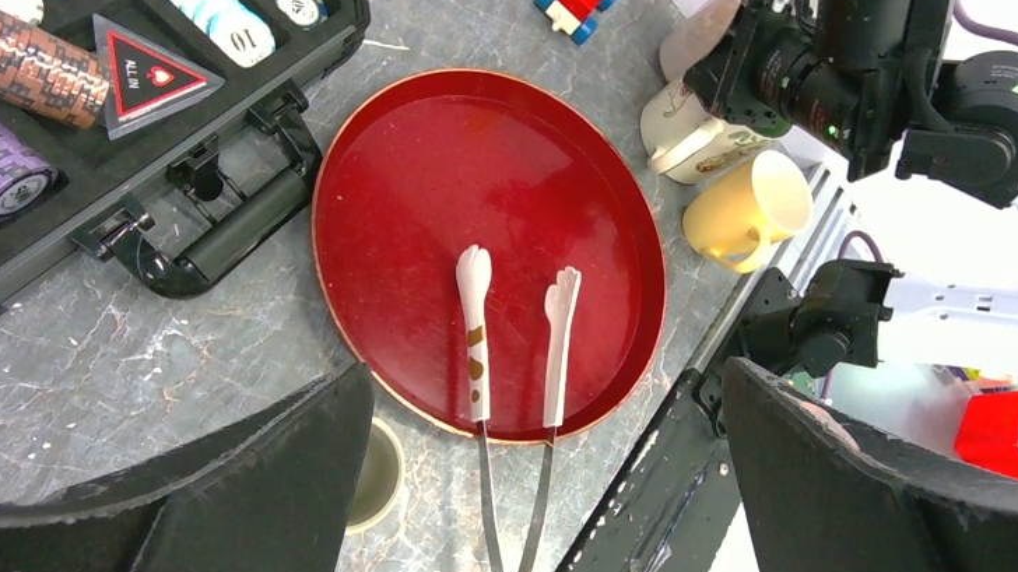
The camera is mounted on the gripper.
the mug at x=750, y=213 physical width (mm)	78
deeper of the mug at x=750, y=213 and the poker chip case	mug
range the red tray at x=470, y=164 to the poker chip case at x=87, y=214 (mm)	262
